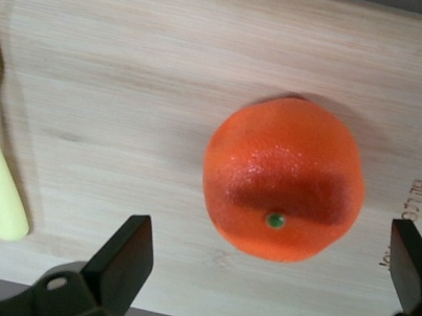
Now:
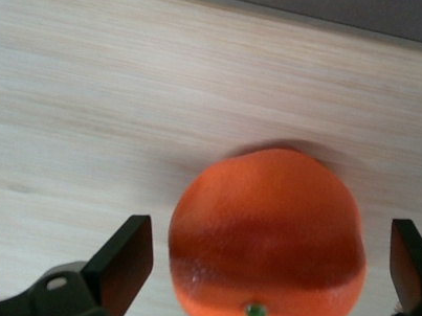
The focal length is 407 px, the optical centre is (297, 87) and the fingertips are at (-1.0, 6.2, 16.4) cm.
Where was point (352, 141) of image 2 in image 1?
[353, 94]
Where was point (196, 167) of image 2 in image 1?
[221, 118]
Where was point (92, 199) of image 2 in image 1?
[131, 146]
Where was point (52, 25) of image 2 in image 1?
out of view
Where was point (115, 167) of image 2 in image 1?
[153, 118]
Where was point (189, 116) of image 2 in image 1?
[217, 72]
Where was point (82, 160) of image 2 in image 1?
[124, 112]
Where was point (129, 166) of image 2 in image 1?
[164, 117]
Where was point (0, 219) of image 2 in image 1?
[51, 165]
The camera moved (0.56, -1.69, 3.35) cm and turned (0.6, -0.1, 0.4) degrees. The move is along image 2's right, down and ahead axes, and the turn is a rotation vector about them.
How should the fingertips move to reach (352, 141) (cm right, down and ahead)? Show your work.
Same point in image 1: (353, 94)
Lens distortion: small
Corrected for the turn = (353, 94) rotated by (-0.6, 0.1, -0.4) degrees = (354, 98)
Shift in y = 98 - 141 = -43 px
Pixels from centre = 98 - 87 = 11 px
Depth = (focal length * move down - pixels from centre * move ahead) / shift = (407 * (-1.69) - 11 * 3.35) / (-43) = (-687.83 - 36.85) / (-43) = -724.68 / (-43) = 16.9 cm
Right of the camera = (x - centre x) * depth / focal length = (352 - 297) * 16.9 / 407 = 2.3 cm
Down from the camera = (y - centre y) * depth / focal length = (141 - 87) * 16.9 / 407 = 2.2 cm
Offset = (right, down, depth) - fingertips = (2.3, 2.2, 16.9) - (-1.0, 6.2, 16.4) = (3.3, -4.0, 0.5) cm
If I closed now, would that point be between the fingertips? no
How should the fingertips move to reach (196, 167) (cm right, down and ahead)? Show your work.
Same point in image 1: (221, 118)
Lens distortion: small
Corrected for the turn = (221, 118) rotated by (-0.6, 0.1, -0.4) degrees = (222, 123)
Shift in y = 123 - 167 = -44 px
Pixels from centre = 123 - 87 = 36 px
Depth = (focal length * move down - pixels from centre * move ahead) / shift = (407 * (-1.69) - 36 * 3.35) / (-44) = (-687.83 - 120.6) / (-44) = -808.43 / (-44) = 18.4 cm
Right of the camera = (x - centre x) * depth / focal length = (196 - 297) * 18.4 / 407 = -4.6 cm
Down from the camera = (y - centre y) * depth / focal length = (167 - 87) * 18.4 / 407 = 3.6 cm
Offset = (right, down, depth) - fingertips = (-4.6, 3.6, 18.4) - (-1.0, 6.2, 16.4) = (-3.6, -2.6, 2.0) cm
If I closed now, would that point be between the fingertips? no
